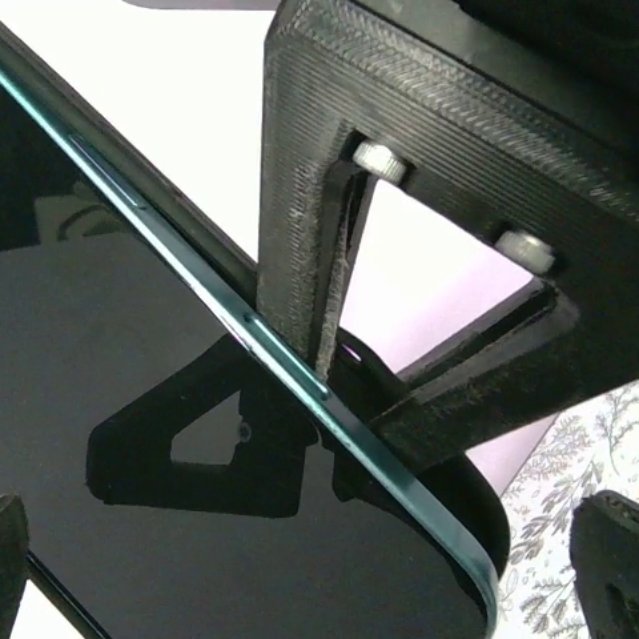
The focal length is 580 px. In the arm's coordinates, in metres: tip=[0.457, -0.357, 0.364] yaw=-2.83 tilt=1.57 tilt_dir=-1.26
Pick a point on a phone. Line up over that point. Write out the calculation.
Phone: at (8, 278)
Going straight down, the gripper lands at: (298, 526)
Gap right in the image ≈ -0.014 m
Gap up in the image ≈ 0.021 m
Image right, in the arm's axes = (cos(yaw), sin(yaw)) = (cos(-2.83), sin(-2.83)) = (-0.952, -0.307)
Image up, in the arm's axes = (-sin(yaw), cos(yaw)) = (0.307, -0.952)
Move = gap right · image right + gap up · image up = -0.014 · (-0.952, -0.307) + 0.021 · (0.307, -0.952) = (0.020, -0.016) m
New position = tip + move = (0.457, -0.357) + (0.020, -0.016) = (0.477, -0.373) m
Distance to move = √(0.020² + (-0.016)²) = 0.026 m
Lined up before moving (within 0.02 m)? 0.026 ≥ 0.02, so no
